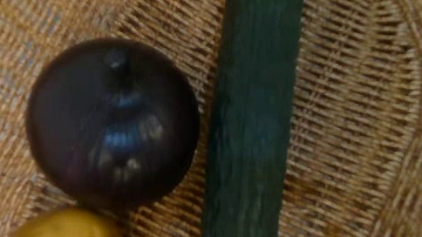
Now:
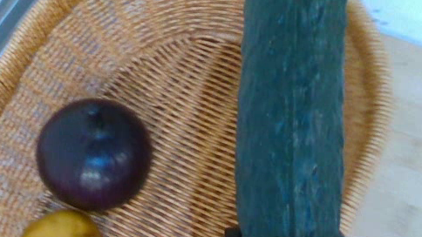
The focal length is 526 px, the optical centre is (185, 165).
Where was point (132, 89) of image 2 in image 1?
[160, 22]
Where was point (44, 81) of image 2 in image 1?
[32, 10]
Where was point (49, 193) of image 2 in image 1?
[46, 176]
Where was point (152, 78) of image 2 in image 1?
[188, 7]
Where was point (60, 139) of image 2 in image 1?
[64, 105]
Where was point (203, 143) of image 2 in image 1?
hidden
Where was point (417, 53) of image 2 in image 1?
out of view
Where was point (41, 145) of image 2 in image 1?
[34, 112]
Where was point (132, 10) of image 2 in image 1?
out of view
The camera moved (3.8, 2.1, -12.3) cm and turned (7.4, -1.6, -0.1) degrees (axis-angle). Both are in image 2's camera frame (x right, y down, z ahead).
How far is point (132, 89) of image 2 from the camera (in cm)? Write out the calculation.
In image 1: (160, 22)
Lens distortion: small
Without the rotation = (160, 22) rotated by (-7.4, 1.6, 0.1) degrees = (175, 93)
Shift in x = 175 − 132 = 43 px
Pixels from centre = 175 − 185 = -10 px
Depth = (focal length × move right − pixels from centre × move ahead) / shift = (526 × 3.8 − (-10) × (-12.3)) / 43 = (1998.8 − 123) / 43 = 1875.8 / 43 = 43.6 cm
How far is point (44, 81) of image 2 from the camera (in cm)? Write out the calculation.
In image 1: (32, 10)
Lens distortion: small
Without the rotation = (32, 10) rotated by (-7.4, 1.6, 0.1) degrees = (52, 82)
Shift in x = 52 − 44 = 8 px, too small to triangulate
Depth by eye ≈ 41.2 cm
